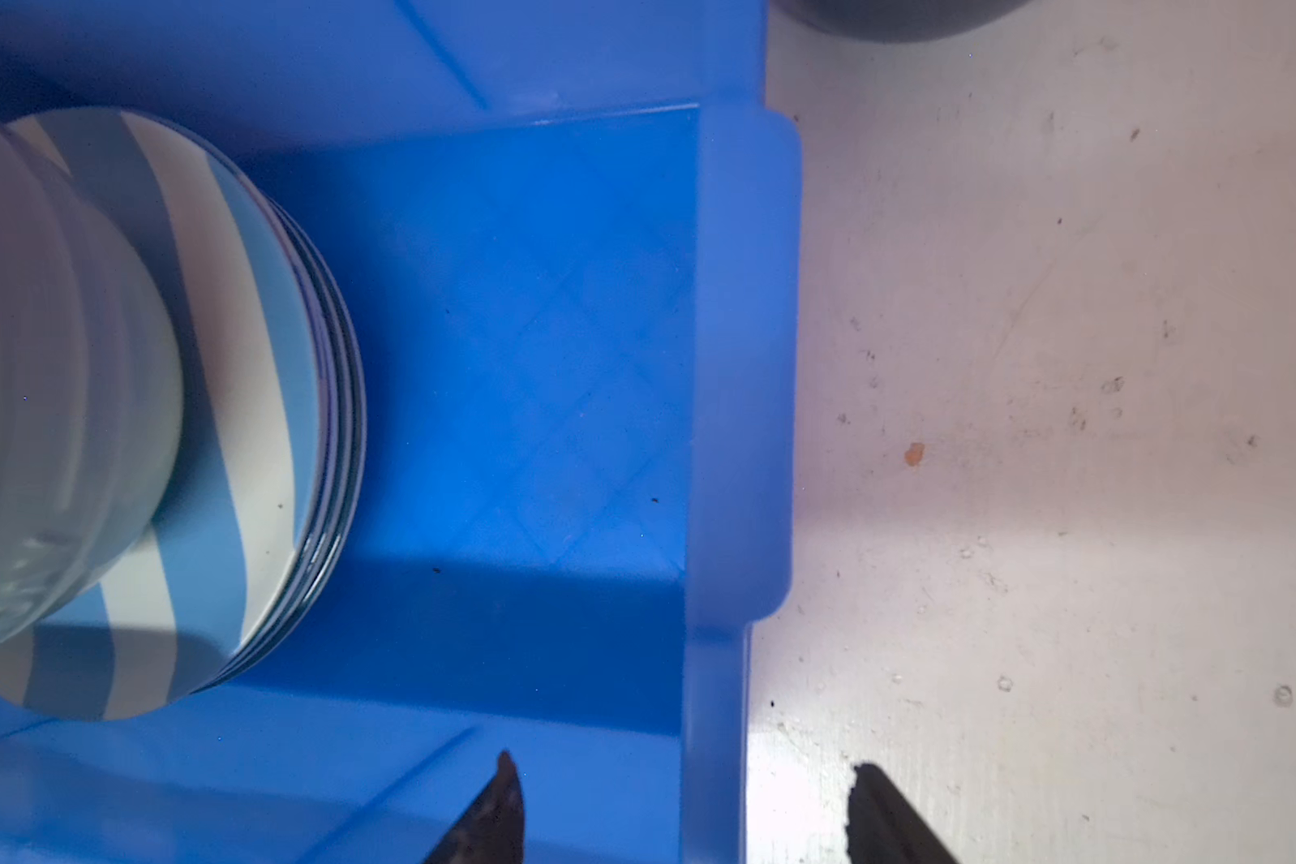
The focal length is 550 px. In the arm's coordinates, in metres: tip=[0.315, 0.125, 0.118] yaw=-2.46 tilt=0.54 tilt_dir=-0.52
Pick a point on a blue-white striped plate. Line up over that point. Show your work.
Blue-white striped plate: at (152, 634)
Going straight down, the gripper lands at: (692, 765)
Offset right in the picture ≈ -0.207 m
Offset up in the picture ≈ 0.004 m
Picture right, in the arm's axes = (cos(yaw), sin(yaw)) = (cos(-2.46), sin(-2.46)) = (-0.777, -0.630)
Picture up, in the arm's axes = (-sin(yaw), cos(yaw)) = (0.630, -0.777)
Move = offset right × picture right + offset up × picture up = -0.207 × (-0.777, -0.630) + 0.004 × (0.630, -0.777) = (0.163, 0.127) m
New position = tip + move = (0.315, 0.125) + (0.163, 0.127) = (0.478, 0.252) m
Distance to move = √(0.163² + 0.127²) = 0.207 m
Lined up already (within 0.02 m)? 0.207 ≥ 0.02, so no
